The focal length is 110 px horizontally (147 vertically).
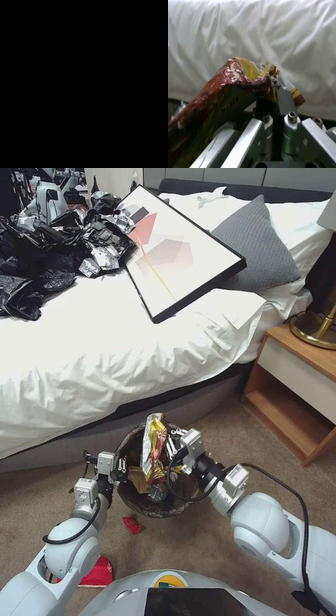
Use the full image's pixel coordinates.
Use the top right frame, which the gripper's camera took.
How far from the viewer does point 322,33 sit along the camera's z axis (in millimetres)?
230

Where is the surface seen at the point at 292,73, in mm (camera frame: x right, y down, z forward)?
(100, -20, 273)

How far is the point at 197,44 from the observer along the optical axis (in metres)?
0.35

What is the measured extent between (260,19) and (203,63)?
0.637 ft

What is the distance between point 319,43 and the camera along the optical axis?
0.23 metres

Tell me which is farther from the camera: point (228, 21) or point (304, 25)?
point (228, 21)

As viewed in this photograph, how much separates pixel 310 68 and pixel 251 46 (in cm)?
15.2

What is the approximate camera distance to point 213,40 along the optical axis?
32.8 cm

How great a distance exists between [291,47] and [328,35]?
3.13 inches

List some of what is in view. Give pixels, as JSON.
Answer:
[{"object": "crumpled wrapper", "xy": [226, 91]}]

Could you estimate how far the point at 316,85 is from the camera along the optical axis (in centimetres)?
26.3

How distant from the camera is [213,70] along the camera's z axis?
338 mm

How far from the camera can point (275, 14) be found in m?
0.27

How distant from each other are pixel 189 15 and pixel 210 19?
71 millimetres

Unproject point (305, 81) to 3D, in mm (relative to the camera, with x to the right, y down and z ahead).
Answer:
(132, -5, 269)

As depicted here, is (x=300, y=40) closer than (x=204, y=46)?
Yes

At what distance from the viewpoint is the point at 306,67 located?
25.8cm
